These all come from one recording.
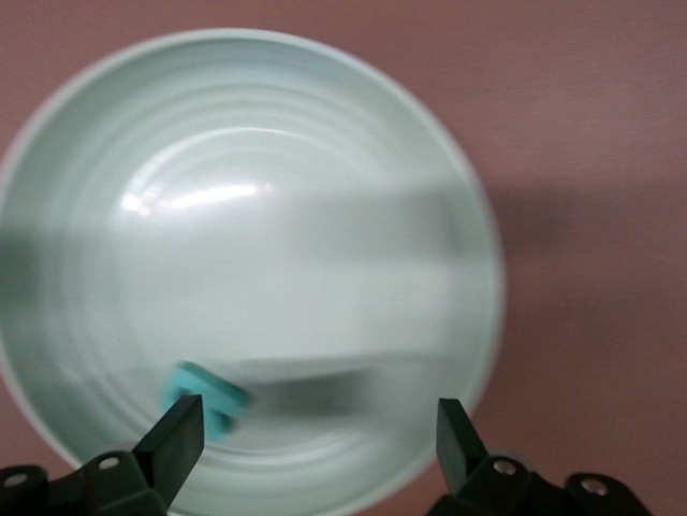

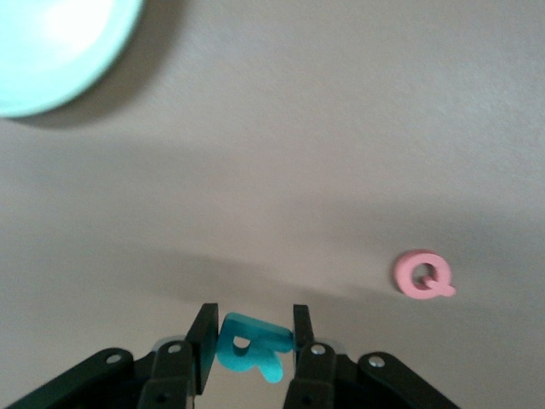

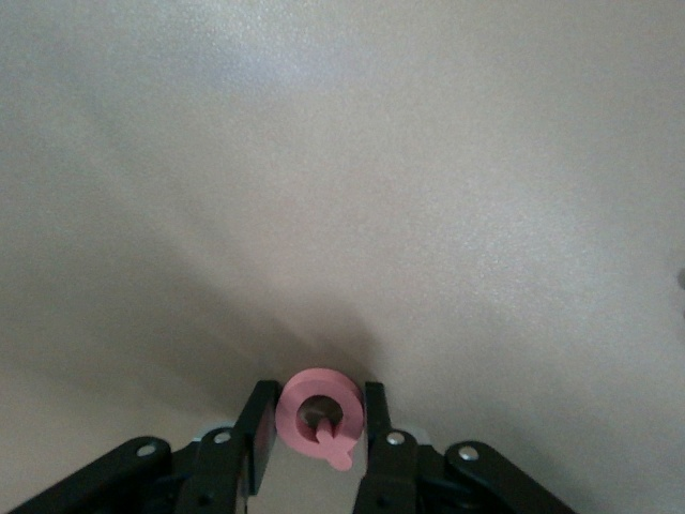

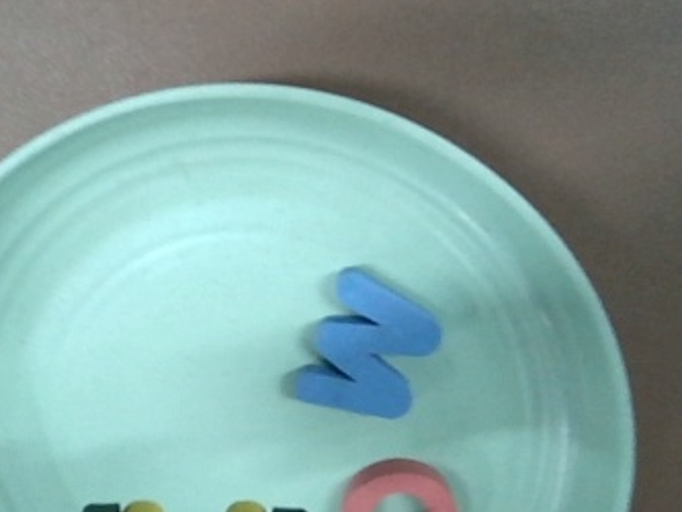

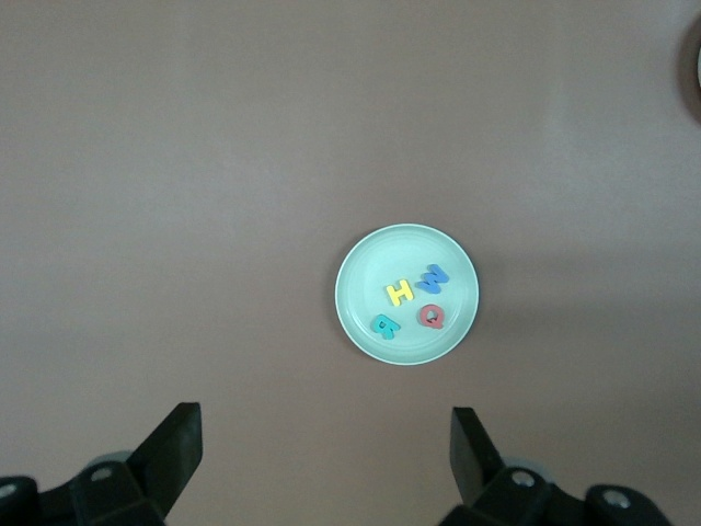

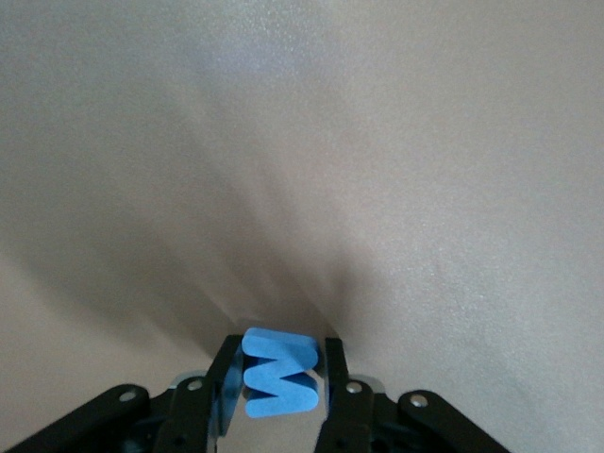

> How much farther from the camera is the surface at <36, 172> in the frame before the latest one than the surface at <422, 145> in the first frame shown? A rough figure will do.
0.45 meters
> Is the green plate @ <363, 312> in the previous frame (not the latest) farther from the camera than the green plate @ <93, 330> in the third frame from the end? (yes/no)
Yes
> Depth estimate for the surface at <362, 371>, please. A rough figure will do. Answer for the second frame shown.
Approx. 0.11 meters
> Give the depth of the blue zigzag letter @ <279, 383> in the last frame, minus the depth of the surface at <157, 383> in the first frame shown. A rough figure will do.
-0.04 meters
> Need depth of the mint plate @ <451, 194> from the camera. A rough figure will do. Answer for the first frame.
Approx. 0.16 meters
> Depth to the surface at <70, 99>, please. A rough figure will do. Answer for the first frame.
Approx. 0.15 meters
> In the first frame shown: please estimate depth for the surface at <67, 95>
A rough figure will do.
Approx. 0.15 meters
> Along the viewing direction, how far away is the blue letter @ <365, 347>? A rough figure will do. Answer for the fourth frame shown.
Approx. 0.21 meters
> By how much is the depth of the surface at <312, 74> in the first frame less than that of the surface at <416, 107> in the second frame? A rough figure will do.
0.04 meters
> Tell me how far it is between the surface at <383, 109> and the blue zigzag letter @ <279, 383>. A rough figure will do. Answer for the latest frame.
Approx. 0.11 meters
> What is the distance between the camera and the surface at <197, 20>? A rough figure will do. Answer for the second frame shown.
Approx. 0.20 meters
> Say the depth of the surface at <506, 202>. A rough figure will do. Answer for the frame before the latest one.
Approx. 0.60 meters
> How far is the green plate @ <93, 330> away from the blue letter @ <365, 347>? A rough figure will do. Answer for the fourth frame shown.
Approx. 0.08 meters
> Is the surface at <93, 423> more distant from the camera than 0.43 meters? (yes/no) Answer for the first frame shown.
No
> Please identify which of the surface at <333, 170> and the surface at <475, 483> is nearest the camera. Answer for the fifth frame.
The surface at <475, 483>
